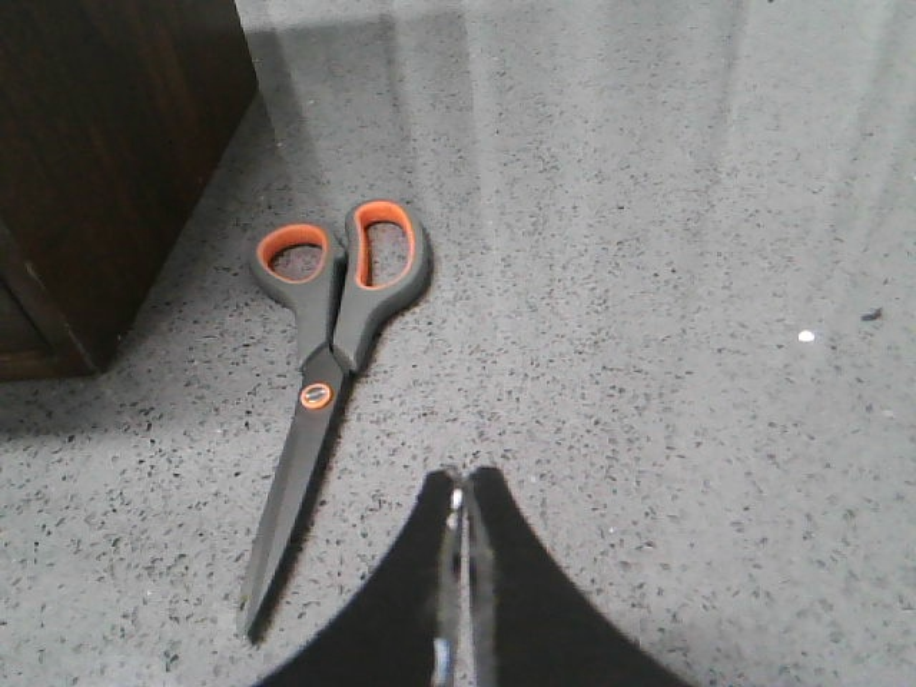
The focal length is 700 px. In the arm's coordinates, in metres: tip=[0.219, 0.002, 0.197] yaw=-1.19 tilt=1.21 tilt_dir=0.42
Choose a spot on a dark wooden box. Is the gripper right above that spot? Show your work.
Dark wooden box: pixel (125, 93)
Where the gripper would land: below the picture
Gap right in the picture ≈ -0.138 m
Gap up in the picture ≈ 0.219 m
Picture right, in the arm's axes = (cos(yaw), sin(yaw)) = (cos(-1.19), sin(-1.19)) = (0.372, -0.928)
Picture up, in the arm's axes = (-sin(yaw), cos(yaw)) = (0.928, 0.372)
Move = gap right × picture right + gap up × picture up = -0.138 × (0.372, -0.928) + 0.219 × (0.928, 0.372) = (0.152, 0.210) m
Target = tip + move = (0.219, 0.002) + (0.152, 0.210) = (0.371, 0.212) m
Length of the move = √(0.152² + 0.210²) = 0.259 m
Lined up (within 0.02 m)? 0.259 ≥ 0.02, so no
